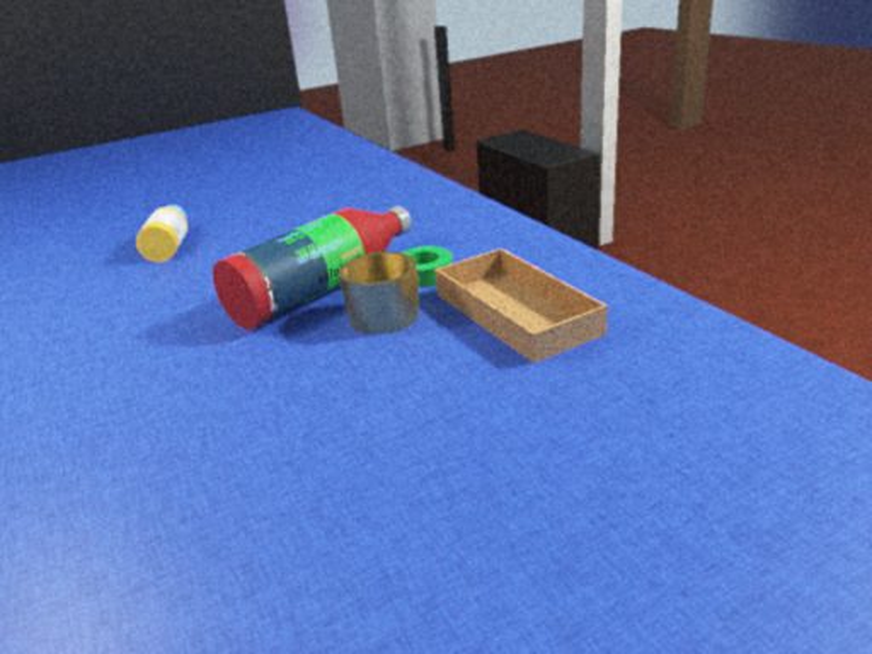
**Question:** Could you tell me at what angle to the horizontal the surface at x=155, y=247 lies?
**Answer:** 90 deg.

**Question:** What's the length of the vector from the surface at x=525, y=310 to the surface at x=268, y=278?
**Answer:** 22.7 centimeters.

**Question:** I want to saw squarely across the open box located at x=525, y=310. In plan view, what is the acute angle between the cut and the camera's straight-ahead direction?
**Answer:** 60 deg.

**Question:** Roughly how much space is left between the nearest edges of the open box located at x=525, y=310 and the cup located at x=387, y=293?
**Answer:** 2.6 centimeters.

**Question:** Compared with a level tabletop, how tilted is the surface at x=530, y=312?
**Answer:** 0 deg.

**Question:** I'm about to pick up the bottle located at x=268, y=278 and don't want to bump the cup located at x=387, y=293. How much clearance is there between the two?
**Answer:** 2.7 centimeters.

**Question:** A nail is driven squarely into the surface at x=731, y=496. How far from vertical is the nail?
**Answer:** 0 deg.

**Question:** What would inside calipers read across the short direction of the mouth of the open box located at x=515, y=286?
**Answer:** 7.0 centimeters.

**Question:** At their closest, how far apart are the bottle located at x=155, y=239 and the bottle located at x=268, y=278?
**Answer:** 16.6 centimeters.

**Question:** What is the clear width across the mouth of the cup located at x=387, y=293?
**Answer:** 5.9 centimeters.

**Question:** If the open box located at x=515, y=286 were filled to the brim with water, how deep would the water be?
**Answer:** 2.5 centimeters.

